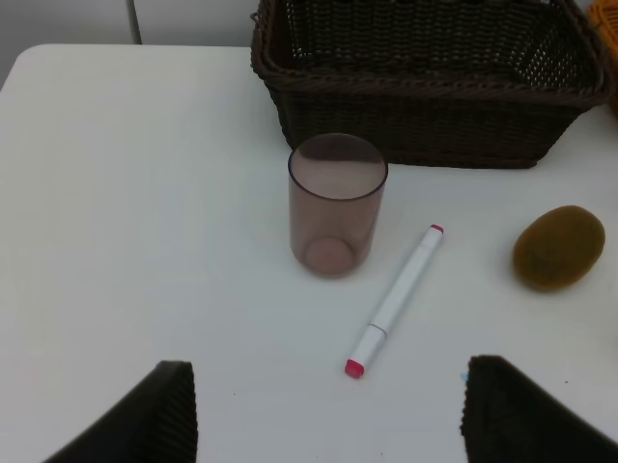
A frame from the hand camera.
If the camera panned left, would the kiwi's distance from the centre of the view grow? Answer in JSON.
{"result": "yes"}

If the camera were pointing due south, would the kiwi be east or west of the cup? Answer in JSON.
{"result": "west"}

